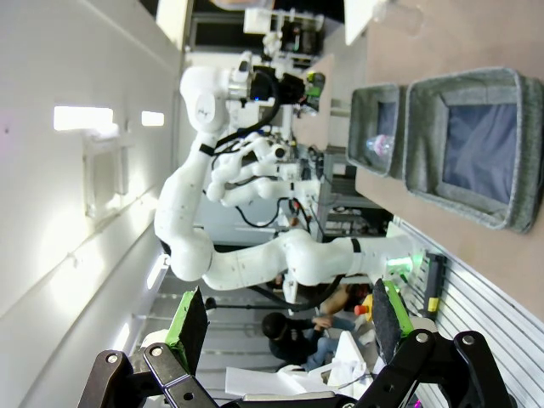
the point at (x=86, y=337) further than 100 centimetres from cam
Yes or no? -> yes
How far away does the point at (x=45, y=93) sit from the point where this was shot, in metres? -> Roughly 1.687 metres.
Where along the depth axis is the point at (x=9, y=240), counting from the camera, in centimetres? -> 141.0 centimetres, roughly.
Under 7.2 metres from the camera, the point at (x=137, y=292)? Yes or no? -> yes
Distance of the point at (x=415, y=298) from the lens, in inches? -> 33.2 inches or so.
